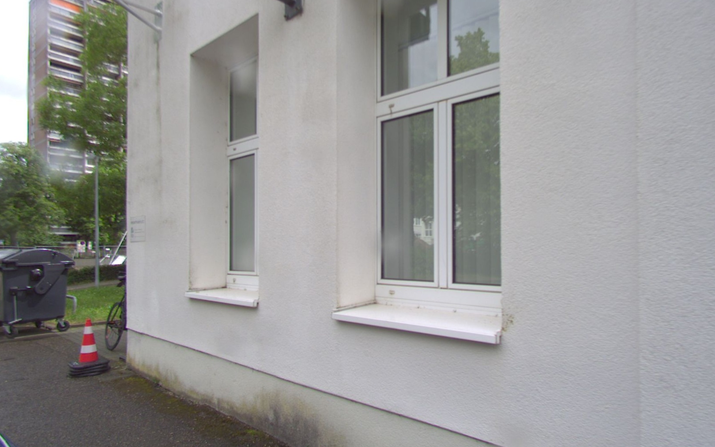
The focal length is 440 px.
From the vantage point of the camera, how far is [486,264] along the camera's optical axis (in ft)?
9.59

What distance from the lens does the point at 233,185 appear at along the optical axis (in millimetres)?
4487

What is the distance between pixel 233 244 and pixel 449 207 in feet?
8.00

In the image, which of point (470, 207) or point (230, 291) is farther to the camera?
point (230, 291)

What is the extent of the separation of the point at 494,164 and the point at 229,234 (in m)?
2.72

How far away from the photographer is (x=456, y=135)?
337cm

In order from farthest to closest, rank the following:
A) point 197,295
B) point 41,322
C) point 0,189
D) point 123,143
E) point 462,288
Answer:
1. point 0,189
2. point 123,143
3. point 41,322
4. point 197,295
5. point 462,288

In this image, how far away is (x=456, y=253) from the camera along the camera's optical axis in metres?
2.74

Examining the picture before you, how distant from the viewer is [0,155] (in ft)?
154

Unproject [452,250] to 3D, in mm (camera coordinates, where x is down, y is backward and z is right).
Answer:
(168, -2745, 598)

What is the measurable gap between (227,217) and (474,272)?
2.57m

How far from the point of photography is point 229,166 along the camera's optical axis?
4477 millimetres

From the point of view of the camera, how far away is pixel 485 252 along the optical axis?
2878 millimetres

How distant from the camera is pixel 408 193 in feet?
11.2

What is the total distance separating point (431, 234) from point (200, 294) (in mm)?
2310

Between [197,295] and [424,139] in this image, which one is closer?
[424,139]

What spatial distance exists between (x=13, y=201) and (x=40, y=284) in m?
51.3

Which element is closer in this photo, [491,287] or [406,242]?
[491,287]

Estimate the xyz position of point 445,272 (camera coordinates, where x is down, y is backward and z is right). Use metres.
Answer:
(0.30, -2.77, 0.56)

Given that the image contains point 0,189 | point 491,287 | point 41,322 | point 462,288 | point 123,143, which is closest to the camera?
point 462,288

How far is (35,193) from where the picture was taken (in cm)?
4774

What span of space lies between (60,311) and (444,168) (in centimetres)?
770

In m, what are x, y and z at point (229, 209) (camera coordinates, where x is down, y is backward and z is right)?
(-0.13, -4.50, -1.29)
